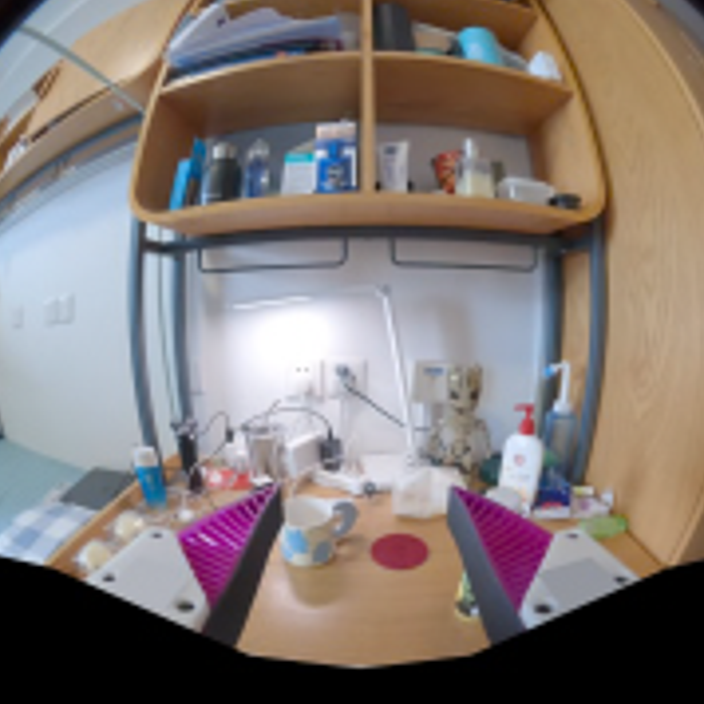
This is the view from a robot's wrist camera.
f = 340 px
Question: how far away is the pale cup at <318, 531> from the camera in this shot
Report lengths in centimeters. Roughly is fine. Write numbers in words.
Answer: forty-two centimetres

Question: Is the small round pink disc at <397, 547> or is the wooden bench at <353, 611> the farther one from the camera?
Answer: the small round pink disc

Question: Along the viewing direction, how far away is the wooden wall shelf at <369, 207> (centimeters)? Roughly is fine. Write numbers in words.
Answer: fifty centimetres

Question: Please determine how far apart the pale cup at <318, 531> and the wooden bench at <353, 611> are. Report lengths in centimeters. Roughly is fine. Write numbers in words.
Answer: twelve centimetres

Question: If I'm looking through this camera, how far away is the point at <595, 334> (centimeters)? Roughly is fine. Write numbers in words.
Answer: fifty-two centimetres

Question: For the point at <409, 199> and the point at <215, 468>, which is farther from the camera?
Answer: the point at <215, 468>

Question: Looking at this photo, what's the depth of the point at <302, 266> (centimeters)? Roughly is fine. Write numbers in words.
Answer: seventy-three centimetres

